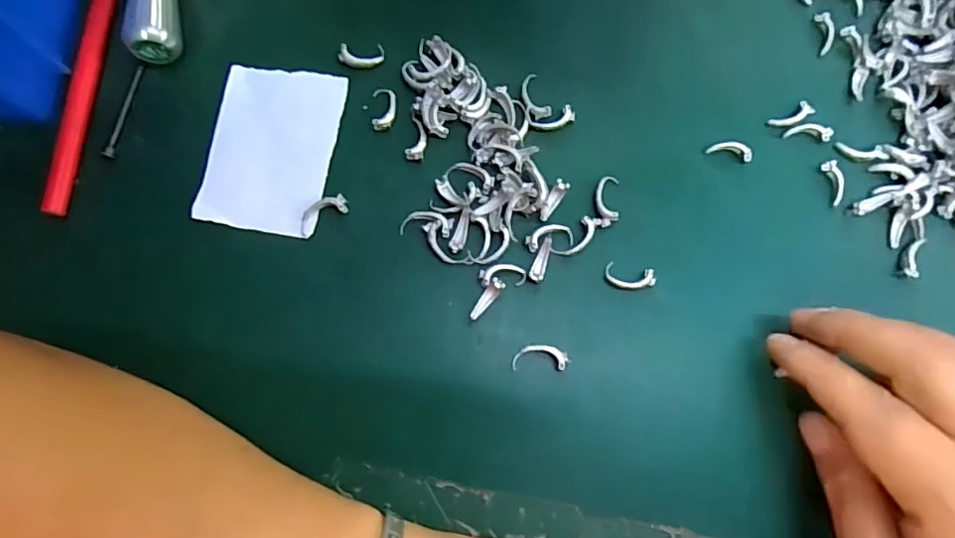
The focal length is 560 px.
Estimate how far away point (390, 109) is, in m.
0.25
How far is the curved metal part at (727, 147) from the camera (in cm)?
25.2
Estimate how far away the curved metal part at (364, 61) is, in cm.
25.4
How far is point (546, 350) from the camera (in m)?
0.23
